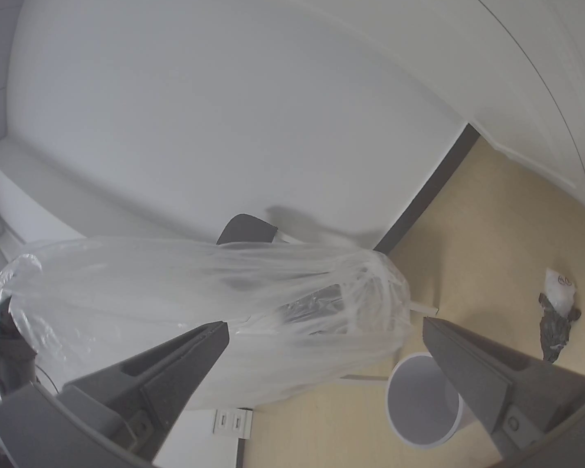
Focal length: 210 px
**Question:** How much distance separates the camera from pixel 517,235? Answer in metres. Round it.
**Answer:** 0.42 metres

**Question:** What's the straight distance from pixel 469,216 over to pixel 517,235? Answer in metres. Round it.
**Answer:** 0.22 metres

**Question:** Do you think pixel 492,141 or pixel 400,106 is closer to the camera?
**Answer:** pixel 492,141

